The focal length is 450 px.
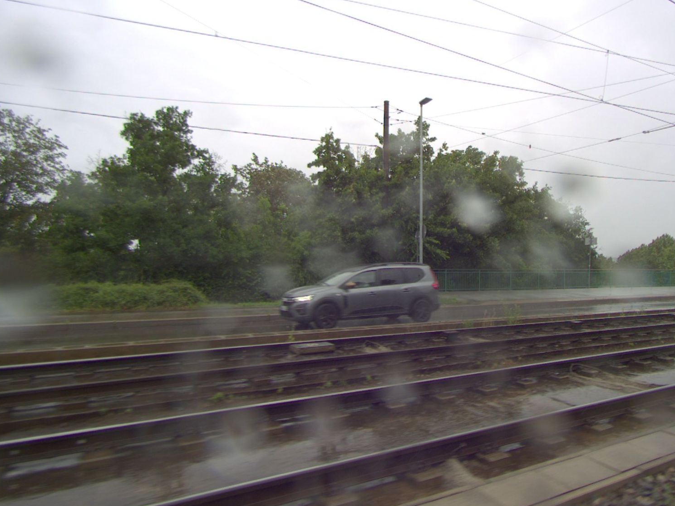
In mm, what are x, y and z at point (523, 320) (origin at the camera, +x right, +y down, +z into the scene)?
(4456, 1558, 10356)

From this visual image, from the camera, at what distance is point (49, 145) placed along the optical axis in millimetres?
35467

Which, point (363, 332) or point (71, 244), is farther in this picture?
point (71, 244)

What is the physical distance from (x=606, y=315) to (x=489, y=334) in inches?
186

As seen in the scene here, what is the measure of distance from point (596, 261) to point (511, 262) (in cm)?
3663

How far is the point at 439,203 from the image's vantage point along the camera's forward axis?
28.0 m

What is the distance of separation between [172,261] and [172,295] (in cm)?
717

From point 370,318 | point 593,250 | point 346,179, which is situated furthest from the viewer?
point 593,250

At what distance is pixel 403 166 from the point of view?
27.4 m

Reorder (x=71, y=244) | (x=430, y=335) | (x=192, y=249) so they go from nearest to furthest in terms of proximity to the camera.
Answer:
(x=430, y=335) → (x=71, y=244) → (x=192, y=249)

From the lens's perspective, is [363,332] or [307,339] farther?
[363,332]

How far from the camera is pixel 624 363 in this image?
6565 millimetres

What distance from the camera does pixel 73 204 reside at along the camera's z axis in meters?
18.4

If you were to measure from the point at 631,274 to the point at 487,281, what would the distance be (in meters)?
11.8

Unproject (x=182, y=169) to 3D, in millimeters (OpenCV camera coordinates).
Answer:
(-9088, -4759, 27410)

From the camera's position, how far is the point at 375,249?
25174mm

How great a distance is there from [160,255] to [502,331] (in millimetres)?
17830

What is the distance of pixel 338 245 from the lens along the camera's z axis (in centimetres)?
2392

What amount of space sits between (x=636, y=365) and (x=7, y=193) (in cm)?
4181

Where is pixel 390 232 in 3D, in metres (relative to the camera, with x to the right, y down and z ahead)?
(3.41, -1.26, 28.18)

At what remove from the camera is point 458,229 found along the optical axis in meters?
25.3

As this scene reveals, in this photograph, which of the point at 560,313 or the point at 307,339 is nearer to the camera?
the point at 307,339

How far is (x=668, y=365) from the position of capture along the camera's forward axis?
21.6 ft
